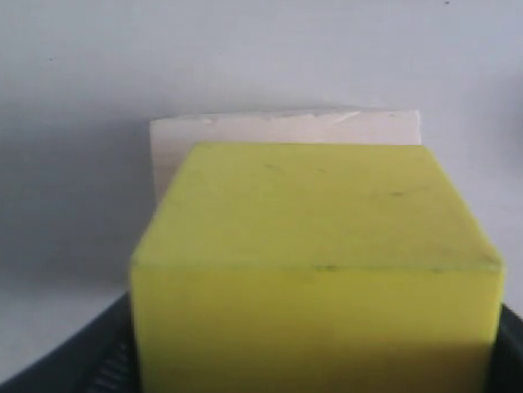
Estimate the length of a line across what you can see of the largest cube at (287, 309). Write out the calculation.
Actual size ≈ 5.5 cm
Endpoints: (134, 309), (498, 309)
Apparent size = 498 - 134 = 364 px
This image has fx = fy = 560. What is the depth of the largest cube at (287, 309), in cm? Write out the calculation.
Distance from the camera = focal length · actual size / apparent size = 560 · 5.5 / 364 = 8.5 cm
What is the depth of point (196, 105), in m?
0.237
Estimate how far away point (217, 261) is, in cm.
8.3
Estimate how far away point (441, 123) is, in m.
0.250
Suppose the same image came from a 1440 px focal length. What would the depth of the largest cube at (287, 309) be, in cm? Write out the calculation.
Distance from the camera = focal length · actual size / apparent size = 1440 · 5.5 / 364 = 21.8 cm
